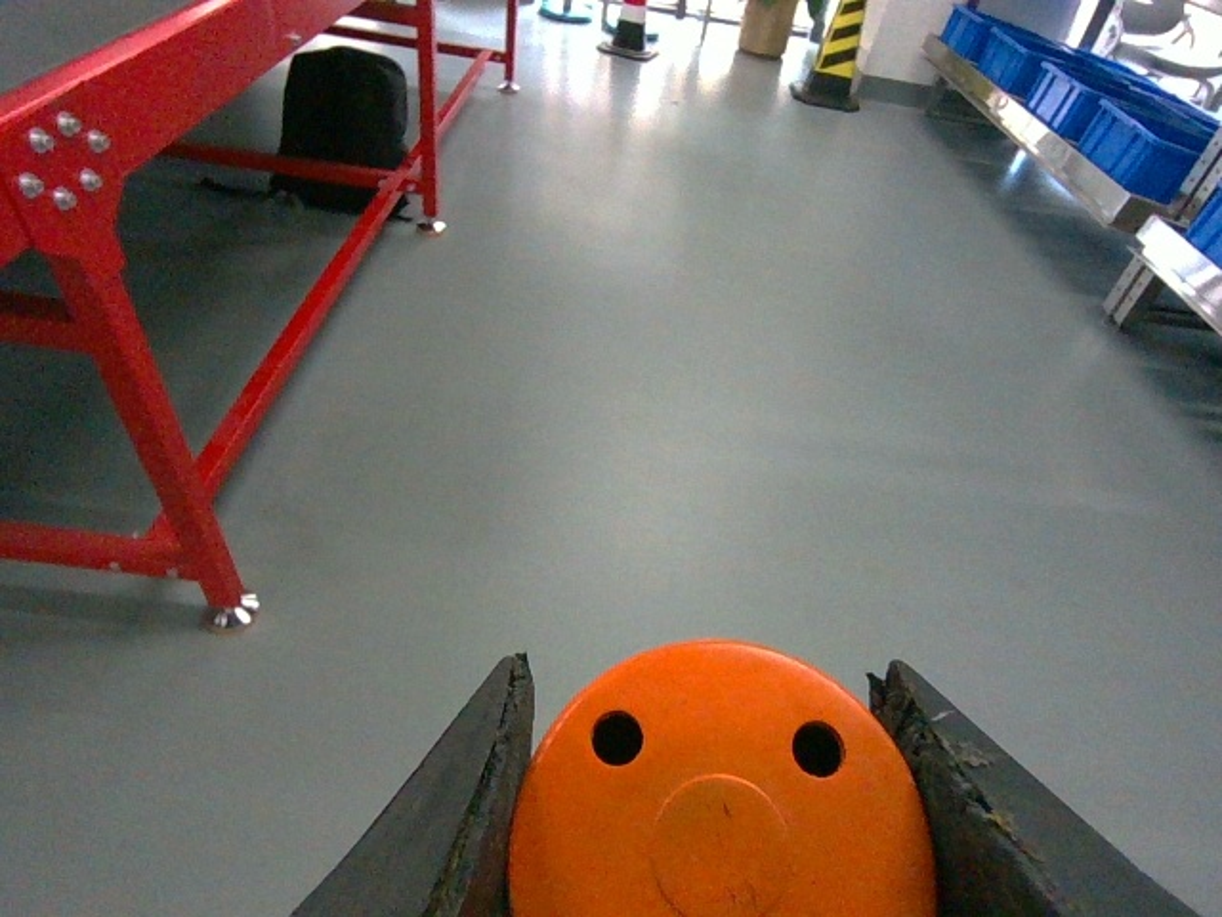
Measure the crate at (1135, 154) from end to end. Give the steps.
Real span ≈ 36.5 cm
Opposite edges: (1088, 126), (1183, 183)
Span in pixels = √((1183 - 1088)² + (183 - 126)²) = 111 px
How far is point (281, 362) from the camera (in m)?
1.477
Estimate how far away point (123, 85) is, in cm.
75.2
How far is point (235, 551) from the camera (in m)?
1.315
